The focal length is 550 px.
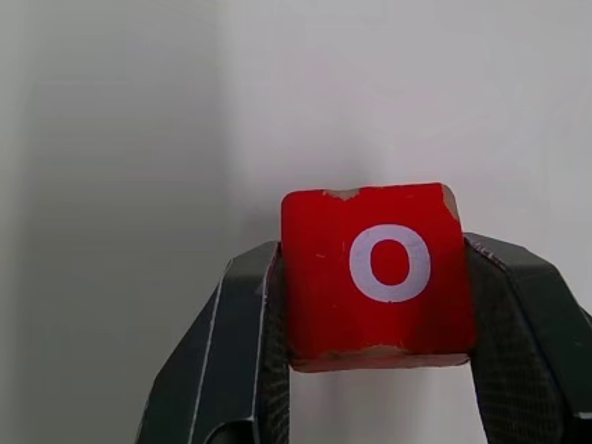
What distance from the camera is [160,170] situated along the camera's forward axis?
127 millimetres

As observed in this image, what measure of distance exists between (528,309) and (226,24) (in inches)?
4.18

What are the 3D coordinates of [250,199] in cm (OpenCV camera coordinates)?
(-1.0, -0.5, 11.9)

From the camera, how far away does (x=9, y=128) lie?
0.428 feet

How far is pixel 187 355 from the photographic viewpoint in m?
0.067

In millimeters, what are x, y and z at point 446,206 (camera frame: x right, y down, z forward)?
(27, -3, 98)

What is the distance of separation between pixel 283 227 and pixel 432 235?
0.027m

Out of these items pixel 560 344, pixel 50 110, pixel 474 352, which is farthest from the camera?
pixel 50 110

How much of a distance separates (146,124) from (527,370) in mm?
100

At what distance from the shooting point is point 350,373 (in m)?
0.099

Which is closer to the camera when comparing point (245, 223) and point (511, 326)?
point (511, 326)

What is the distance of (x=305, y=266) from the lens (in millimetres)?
96

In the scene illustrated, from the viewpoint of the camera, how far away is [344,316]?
92 mm

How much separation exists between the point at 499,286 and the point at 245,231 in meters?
0.055

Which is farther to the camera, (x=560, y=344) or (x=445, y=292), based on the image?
(x=445, y=292)

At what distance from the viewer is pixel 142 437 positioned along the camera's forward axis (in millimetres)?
59

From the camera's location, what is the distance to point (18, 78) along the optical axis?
13.5 centimetres

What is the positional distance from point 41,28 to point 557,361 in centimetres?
13.9

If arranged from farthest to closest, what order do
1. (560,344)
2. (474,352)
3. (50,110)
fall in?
(50,110) > (474,352) > (560,344)

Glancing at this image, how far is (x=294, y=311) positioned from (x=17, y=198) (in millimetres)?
73

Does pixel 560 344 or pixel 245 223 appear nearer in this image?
pixel 560 344

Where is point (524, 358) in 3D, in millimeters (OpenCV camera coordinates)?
(28, 17, 67)

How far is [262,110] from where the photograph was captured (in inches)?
5.18
